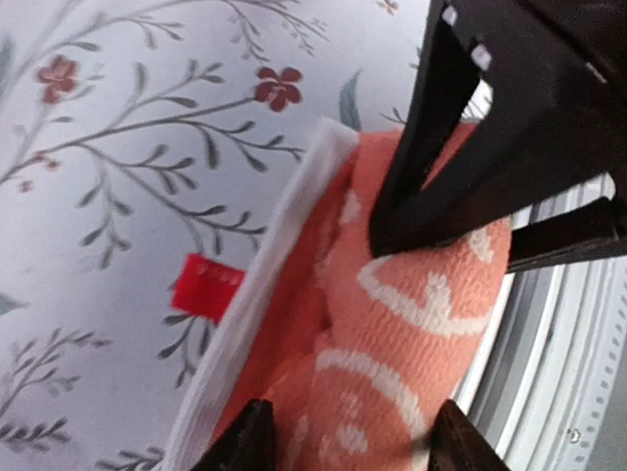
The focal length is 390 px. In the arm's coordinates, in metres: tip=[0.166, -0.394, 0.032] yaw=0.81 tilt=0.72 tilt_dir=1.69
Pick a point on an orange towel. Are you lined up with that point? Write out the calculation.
Orange towel: pixel (366, 344)
Spot straight below the gripper: (349, 416)
Gap right in the image: about -0.004 m
Gap up in the image: about 0.023 m
Image right, in the arm's axes = (cos(yaw), sin(yaw)) = (cos(0.81), sin(0.81)) = (0.689, 0.724)
Image up, in the arm's axes = (-sin(yaw), cos(yaw)) = (-0.724, 0.689)
Move = gap right * image right + gap up * image up = -0.004 * (0.689, 0.724) + 0.023 * (-0.724, 0.689) = (-0.019, 0.013) m
Target = tip + move = (0.166, -0.394) + (-0.019, 0.013) = (0.147, -0.381) m
Length of the move = sqrt((-0.019)^2 + 0.013^2) = 0.023 m
Lined up (within 0.02 m)? 0.023 >= 0.02, so no
